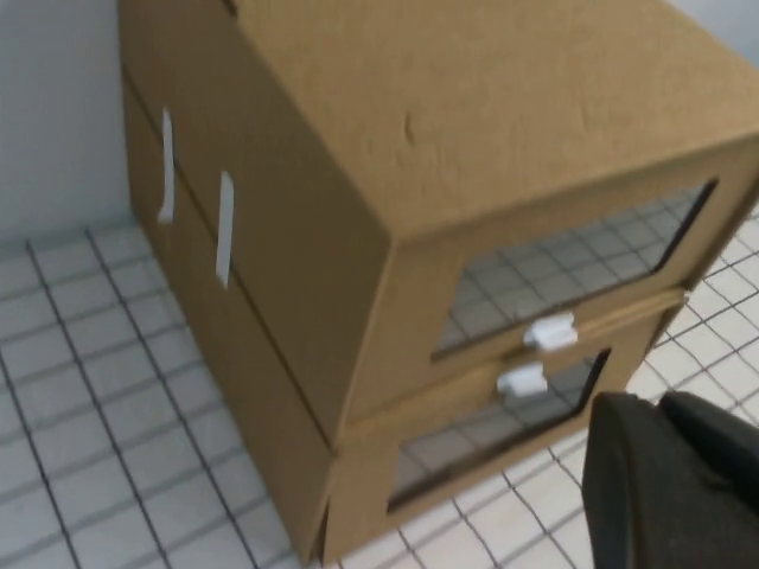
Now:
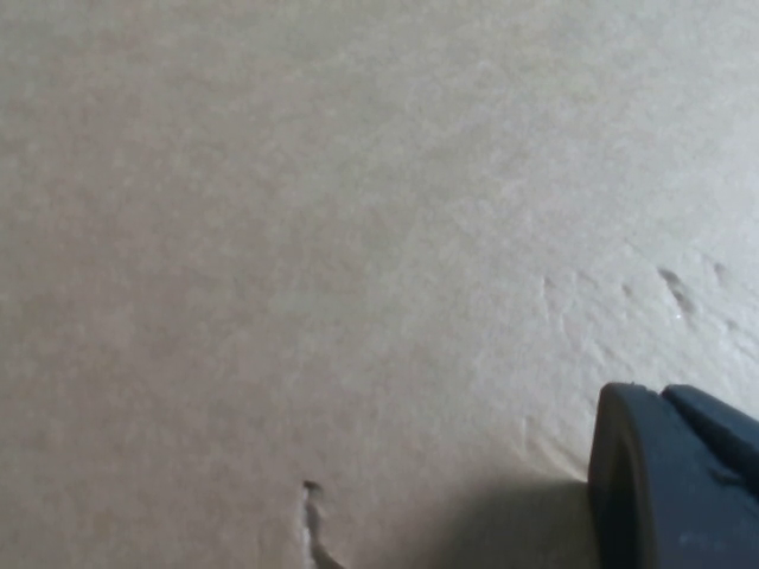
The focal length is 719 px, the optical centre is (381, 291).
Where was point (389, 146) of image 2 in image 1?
[489, 28]
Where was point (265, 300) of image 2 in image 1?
[419, 53]
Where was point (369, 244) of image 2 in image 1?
[467, 50]
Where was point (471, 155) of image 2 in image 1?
[528, 41]
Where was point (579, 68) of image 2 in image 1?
[605, 32]
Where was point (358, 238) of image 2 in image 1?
[464, 48]
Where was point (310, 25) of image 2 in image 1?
out of view
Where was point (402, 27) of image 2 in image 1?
out of view
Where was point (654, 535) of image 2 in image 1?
on the gripper
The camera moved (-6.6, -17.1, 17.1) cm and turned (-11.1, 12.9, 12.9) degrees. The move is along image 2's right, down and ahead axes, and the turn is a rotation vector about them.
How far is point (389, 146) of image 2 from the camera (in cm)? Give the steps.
Same point in image 1: (489, 28)
Lens distortion: small
With the camera's turn undone = (489, 28) rotated by (11.1, -12.9, -12.9) degrees = (245, -145)
Disparity in y = -145 - 146 = -291 px
Pixels from centre = -145 - 291 = -436 px
Depth = (focal length * move down - pixels from centre * move ahead) / disparity = (719 * (-17.1) - (-436) * 17.1) / (-291) = (-12294.9 - (-7455.6)) / (-291) = -4839.3 / (-291) = 16.6 cm
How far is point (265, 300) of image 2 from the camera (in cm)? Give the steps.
Same point in image 1: (419, 53)
Lens distortion: small
With the camera's turn undone = (419, 53) rotated by (11.1, -12.9, -12.9) degrees = (175, -105)
Disparity in y = -105 - 300 = -405 px
Pixels from centre = -105 - 291 = -396 px
Depth = (focal length * move down - pixels from centre * move ahead) / disparity = (719 * (-17.1) - (-396) * 17.1) / (-405) = (-12294.9 - (-6771.6)) / (-405) = -5523.3 / (-405) = 13.6 cm
